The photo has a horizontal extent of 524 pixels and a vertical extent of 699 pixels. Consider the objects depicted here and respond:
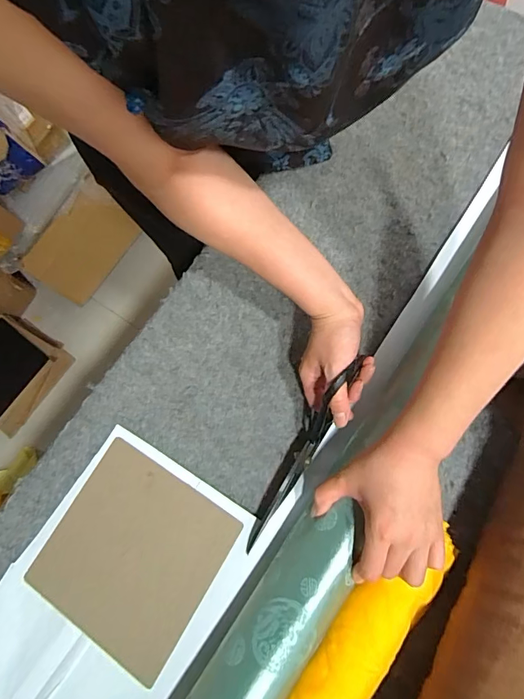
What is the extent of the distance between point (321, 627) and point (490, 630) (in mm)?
144

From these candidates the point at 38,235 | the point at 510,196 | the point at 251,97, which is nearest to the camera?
the point at 251,97

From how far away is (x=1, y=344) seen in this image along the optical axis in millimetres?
1296

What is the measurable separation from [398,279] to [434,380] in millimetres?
218

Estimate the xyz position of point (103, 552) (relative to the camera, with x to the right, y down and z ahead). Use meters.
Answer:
(-0.184, 0.235, 0.493)

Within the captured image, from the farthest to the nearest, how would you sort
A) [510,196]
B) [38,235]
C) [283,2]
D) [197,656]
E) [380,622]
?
1. [38,235]
2. [197,656]
3. [380,622]
4. [510,196]
5. [283,2]

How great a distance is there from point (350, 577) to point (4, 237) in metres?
1.258

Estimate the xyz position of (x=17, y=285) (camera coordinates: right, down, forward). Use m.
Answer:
(-0.784, -0.206, 1.339)

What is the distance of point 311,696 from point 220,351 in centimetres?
36.1

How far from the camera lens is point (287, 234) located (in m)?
0.419

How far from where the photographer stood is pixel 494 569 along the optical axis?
387mm

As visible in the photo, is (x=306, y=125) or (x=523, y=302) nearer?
(x=306, y=125)

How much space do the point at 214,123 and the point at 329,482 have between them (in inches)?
12.95

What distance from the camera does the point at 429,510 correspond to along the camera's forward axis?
386 mm

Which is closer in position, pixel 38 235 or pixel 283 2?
pixel 283 2

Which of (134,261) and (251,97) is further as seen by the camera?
(134,261)

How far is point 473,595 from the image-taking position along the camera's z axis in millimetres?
393

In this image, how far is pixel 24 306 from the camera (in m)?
1.401

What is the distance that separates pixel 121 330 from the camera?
4.467 feet

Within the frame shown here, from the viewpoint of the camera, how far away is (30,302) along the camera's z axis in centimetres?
142.2

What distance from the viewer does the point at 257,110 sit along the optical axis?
26.8cm

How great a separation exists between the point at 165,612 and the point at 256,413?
0.237 m

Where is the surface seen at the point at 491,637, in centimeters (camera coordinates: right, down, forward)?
(18.7, 23.5, 35.4)
